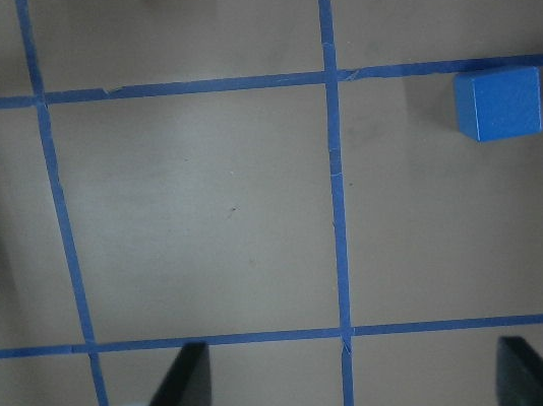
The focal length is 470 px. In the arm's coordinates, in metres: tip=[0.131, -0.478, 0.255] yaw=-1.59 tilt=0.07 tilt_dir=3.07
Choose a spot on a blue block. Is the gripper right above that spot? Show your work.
Blue block: pixel (497, 100)
Going straight down, the gripper lands at: (330, 192)
Gap right in the picture: about 0.122 m
Gap up in the picture: about 0.077 m
Picture right, in the arm's axes = (cos(yaw), sin(yaw)) = (cos(-1.59), sin(-1.59)) = (-0.019, -1.000)
Picture up, in the arm's axes = (-sin(yaw), cos(yaw)) = (1.000, -0.019)
Move = gap right * picture right + gap up * picture up = 0.122 * (-0.019, -1.000) + 0.077 * (1.000, -0.019) = (0.075, -0.123) m
Goal = tip + move = (0.131, -0.478) + (0.075, -0.123) = (0.206, -0.601) m
Length of the move = sqrt(0.075^2 + (-0.123)^2) = 0.144 m
Lined up (within 0.02 m)? 0.144 >= 0.02, so no
